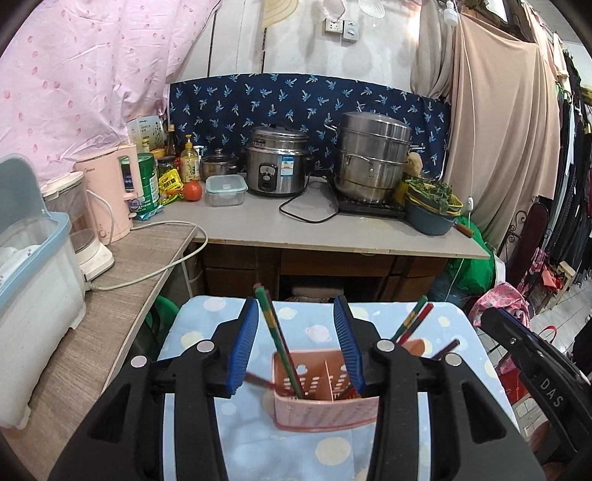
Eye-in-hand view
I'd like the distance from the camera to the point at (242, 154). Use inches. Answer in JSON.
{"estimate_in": 43.1}
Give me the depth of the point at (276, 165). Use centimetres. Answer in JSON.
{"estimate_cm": 81.8}
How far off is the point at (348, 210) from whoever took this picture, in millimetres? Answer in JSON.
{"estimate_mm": 844}
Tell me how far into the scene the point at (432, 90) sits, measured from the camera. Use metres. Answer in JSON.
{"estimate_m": 0.883}
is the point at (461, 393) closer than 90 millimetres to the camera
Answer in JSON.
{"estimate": true}
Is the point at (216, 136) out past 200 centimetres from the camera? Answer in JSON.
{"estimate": false}
